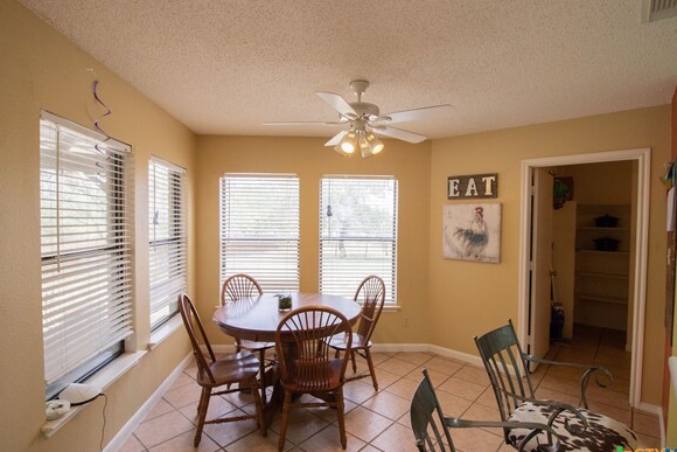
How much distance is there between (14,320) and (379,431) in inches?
89.4

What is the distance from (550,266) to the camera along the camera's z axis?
388 cm

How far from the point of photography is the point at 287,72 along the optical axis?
2135mm

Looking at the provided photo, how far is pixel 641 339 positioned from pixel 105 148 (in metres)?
4.33

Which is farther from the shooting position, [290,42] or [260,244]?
[260,244]

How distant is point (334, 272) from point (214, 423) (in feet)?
6.45

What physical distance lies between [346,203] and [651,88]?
2.72 m

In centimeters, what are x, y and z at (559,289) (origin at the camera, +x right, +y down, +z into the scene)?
(300, 86, 436)

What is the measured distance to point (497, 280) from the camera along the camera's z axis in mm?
3404

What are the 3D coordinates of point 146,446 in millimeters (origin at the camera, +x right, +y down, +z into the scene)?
(-1312, 1509, 2178)

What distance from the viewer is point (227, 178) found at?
377cm

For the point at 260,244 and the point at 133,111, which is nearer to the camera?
the point at 133,111

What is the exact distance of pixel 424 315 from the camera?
153 inches

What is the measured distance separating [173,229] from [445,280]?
9.87ft

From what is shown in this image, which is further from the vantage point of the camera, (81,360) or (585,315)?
(585,315)

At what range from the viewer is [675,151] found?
2.29 metres

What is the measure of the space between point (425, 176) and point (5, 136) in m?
3.49

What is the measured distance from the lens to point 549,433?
141 centimetres

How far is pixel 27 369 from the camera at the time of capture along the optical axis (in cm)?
152

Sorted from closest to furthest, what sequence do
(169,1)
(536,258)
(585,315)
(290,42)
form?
(169,1), (290,42), (536,258), (585,315)

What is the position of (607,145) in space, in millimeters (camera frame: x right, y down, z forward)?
(2363, -706, 2842)

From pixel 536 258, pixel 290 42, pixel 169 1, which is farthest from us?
pixel 536 258

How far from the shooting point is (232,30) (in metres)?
1.68
